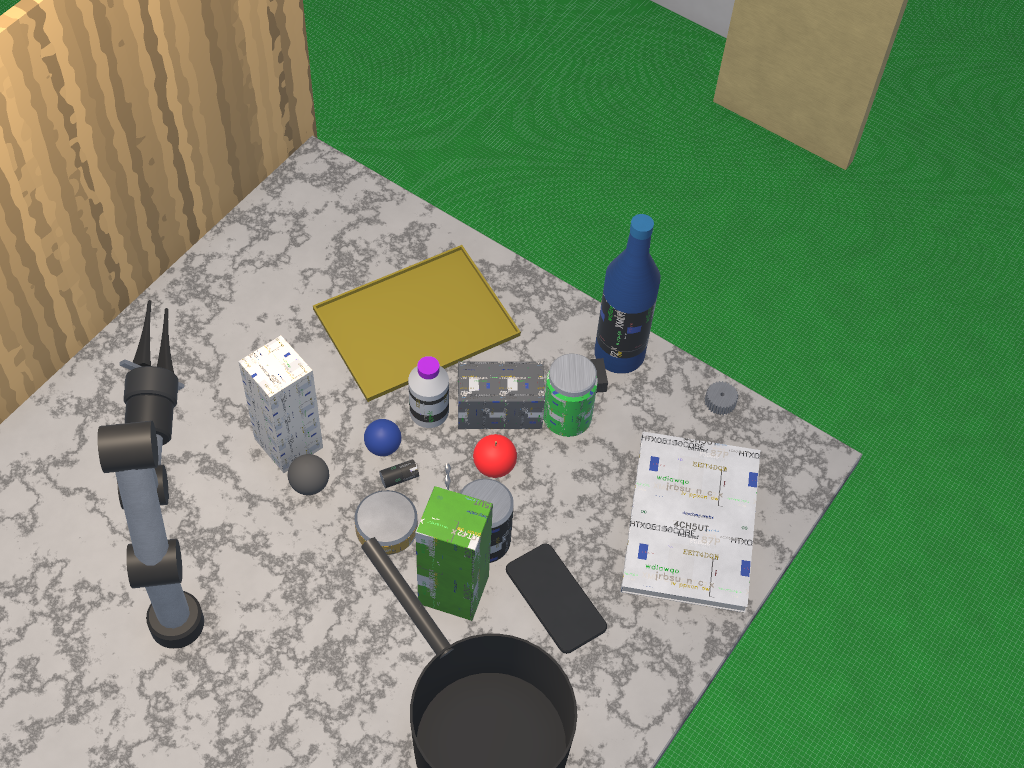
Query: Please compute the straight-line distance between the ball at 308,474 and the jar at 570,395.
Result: 0.37m
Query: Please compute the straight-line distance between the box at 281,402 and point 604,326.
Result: 0.48m
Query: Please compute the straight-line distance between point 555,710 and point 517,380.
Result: 0.46m
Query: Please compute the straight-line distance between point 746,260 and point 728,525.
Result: 1.43m
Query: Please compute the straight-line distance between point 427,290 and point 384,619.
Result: 0.54m
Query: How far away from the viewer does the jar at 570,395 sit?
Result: 2.01m
